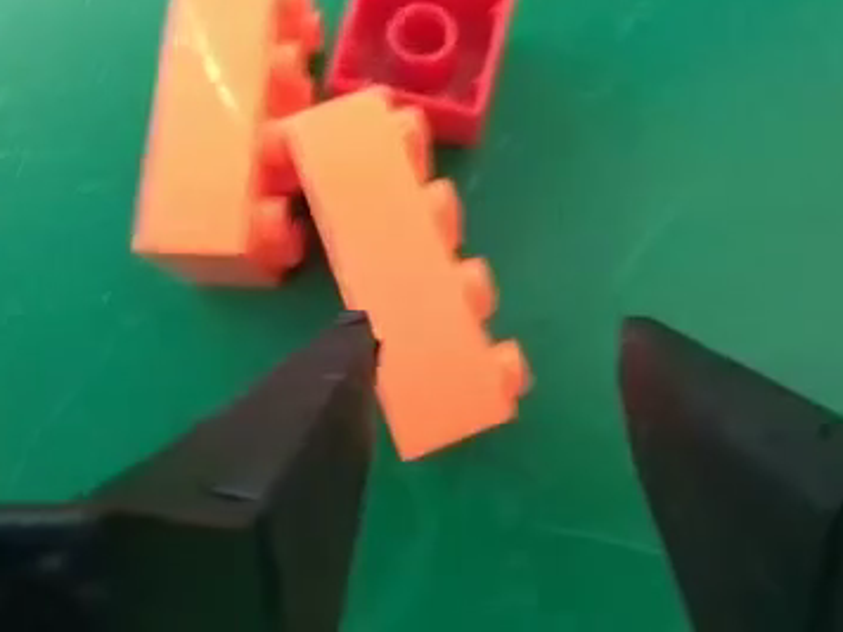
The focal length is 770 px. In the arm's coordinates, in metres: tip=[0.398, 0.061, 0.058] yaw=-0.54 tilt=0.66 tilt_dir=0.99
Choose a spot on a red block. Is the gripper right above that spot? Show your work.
Red block: pixel (420, 36)
Going straight down, the gripper lands at: (483, 368)
Error right in the picture ≈ -0.011 m
Error up in the picture ≈ 0.071 m
Picture right, in the arm's axes = (cos(yaw), sin(yaw)) = (cos(-0.54), sin(-0.54)) = (0.858, -0.514)
Picture up, in the arm's axes = (-sin(yaw), cos(yaw)) = (0.514, 0.858)
Move = error right * picture right + error up * picture up = -0.011 * (0.858, -0.514) + 0.071 * (0.514, 0.858) = (0.027, 0.067) m
Goal = tip + move = (0.398, 0.061) + (0.027, 0.067) = (0.425, 0.128) m
Length of the move = sqrt(0.027^2 + 0.067^2) = 0.072 m
Lined up (within 0.02 m)? 0.072 >= 0.02, so no
